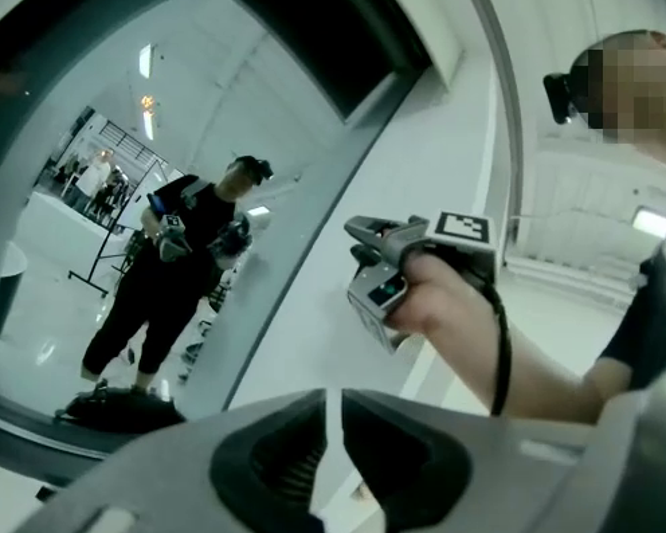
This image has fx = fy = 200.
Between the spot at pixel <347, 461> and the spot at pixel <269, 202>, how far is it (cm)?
438.4cm or so.
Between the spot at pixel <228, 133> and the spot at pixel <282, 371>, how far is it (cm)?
346.3cm or so.
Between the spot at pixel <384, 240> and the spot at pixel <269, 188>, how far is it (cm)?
416.7cm or so.
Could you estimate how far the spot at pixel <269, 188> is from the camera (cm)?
384.5cm.
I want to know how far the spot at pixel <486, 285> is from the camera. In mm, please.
Its depth is about 161mm.
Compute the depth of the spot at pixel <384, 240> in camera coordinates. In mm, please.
It's roughly 198mm from the lens.
